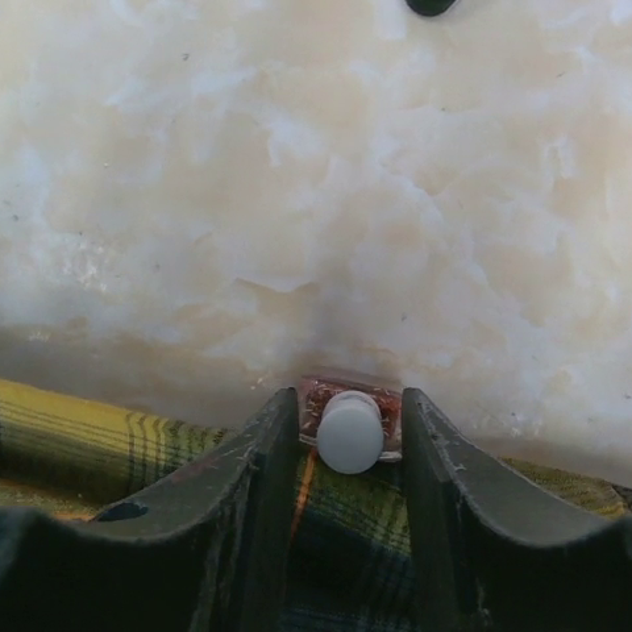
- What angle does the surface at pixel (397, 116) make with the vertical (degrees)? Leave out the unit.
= 90
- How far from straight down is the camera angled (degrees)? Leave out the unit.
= 4
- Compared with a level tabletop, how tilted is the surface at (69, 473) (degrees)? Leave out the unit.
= 9
